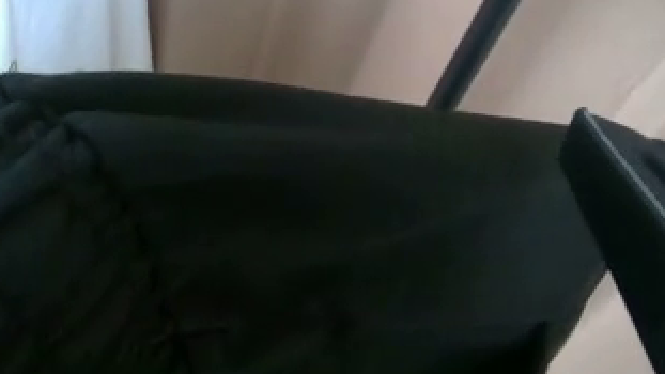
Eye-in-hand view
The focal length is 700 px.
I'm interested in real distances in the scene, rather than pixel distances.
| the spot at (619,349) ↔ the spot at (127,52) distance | 30.2 inches |
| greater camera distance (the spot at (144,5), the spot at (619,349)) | the spot at (619,349) |
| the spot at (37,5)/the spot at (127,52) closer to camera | the spot at (37,5) |
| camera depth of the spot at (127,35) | 26.3 inches |
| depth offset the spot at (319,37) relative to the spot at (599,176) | 23.4 inches |
